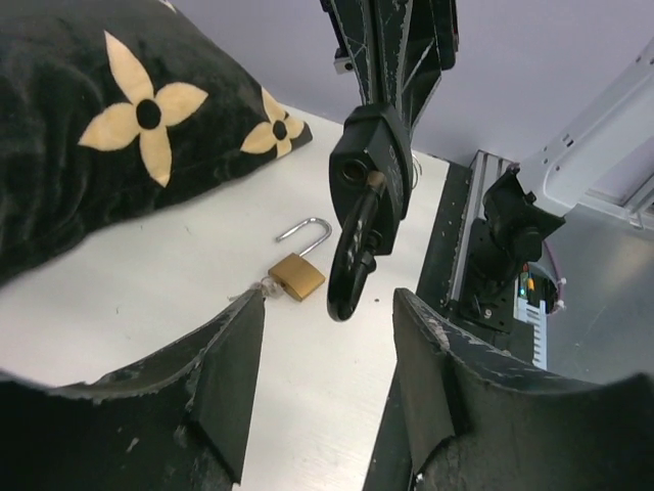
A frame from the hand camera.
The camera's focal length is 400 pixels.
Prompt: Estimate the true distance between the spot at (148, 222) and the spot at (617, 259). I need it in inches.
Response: 27.9 inches

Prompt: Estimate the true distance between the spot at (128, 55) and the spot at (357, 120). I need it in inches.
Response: 15.8 inches

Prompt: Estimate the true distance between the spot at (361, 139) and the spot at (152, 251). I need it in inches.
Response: 16.1 inches

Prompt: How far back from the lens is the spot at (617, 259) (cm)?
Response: 63.2 centimetres

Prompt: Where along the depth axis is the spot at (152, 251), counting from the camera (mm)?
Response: 491 millimetres

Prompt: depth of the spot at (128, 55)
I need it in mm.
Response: 449 millimetres

